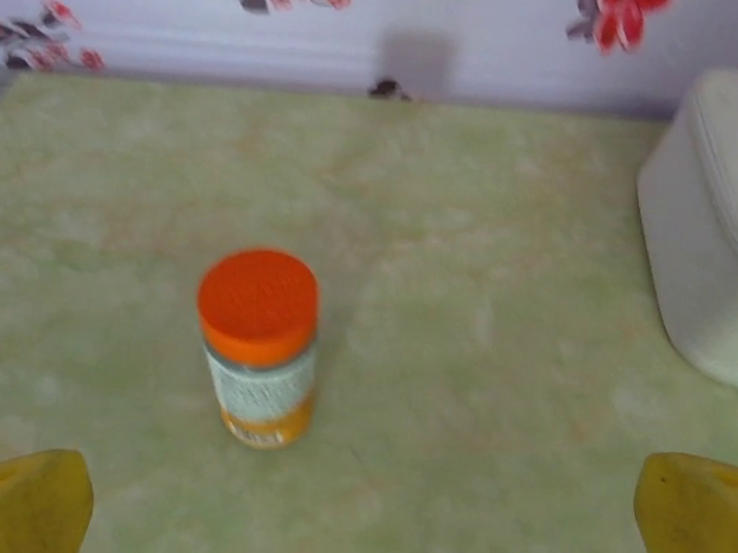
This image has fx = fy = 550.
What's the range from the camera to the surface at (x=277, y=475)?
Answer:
Approximately 29.2 cm.
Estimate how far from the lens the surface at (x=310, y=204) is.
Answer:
Approximately 42.2 cm.
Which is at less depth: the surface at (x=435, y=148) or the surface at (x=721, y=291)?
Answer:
The surface at (x=721, y=291).
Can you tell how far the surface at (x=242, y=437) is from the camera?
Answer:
Approximately 29.2 cm.
